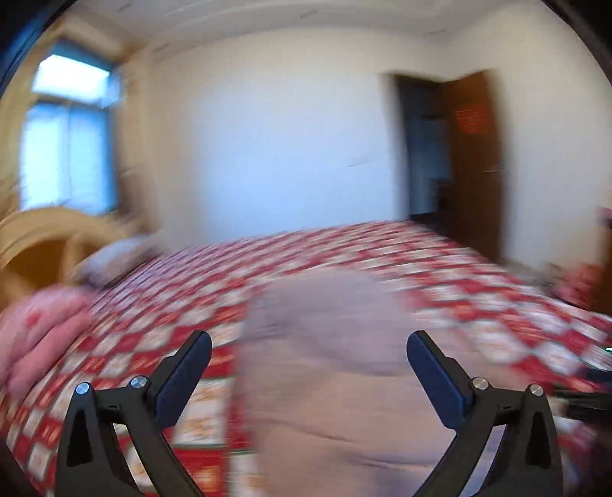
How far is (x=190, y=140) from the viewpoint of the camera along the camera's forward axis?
1.791 m

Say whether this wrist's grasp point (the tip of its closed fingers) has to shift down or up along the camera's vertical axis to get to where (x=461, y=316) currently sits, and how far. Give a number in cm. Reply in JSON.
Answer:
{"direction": "down", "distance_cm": 8.7}

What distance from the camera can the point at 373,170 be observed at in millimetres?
2163

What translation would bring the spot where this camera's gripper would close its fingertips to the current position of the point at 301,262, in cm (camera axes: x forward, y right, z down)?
(77.8, -2.6, -3.7)

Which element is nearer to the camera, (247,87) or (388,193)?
(247,87)

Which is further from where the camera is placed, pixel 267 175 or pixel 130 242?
pixel 267 175

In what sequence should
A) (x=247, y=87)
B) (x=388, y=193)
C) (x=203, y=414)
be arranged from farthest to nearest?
(x=388, y=193), (x=247, y=87), (x=203, y=414)

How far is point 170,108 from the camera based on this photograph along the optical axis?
163.5 cm

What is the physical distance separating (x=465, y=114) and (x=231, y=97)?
2.393m

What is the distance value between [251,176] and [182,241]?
92.6 cm

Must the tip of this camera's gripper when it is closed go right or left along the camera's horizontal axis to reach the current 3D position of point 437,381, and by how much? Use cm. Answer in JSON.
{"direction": "right", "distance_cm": 5.0}

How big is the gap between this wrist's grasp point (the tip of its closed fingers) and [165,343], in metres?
0.518

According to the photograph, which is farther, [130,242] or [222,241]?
[222,241]

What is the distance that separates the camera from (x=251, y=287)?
0.745m

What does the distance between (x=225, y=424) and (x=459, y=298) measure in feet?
1.932

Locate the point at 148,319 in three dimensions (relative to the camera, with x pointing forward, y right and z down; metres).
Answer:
(0.587, -0.491, 0.172)

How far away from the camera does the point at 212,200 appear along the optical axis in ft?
6.656

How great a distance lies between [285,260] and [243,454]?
2.584ft

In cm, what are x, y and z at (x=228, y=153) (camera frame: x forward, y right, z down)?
(191.6, -73.1, -101.2)

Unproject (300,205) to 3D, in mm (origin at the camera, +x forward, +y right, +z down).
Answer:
(2179, -72, -550)

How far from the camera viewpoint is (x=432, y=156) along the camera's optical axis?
278.3 cm

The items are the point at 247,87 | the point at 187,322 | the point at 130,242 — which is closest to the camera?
the point at 187,322

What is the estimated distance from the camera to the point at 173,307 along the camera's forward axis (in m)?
0.652

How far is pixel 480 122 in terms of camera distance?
1.557 metres

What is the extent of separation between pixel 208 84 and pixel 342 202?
1.820 m

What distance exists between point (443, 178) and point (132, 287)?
12.455ft

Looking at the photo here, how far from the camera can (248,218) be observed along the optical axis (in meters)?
2.140
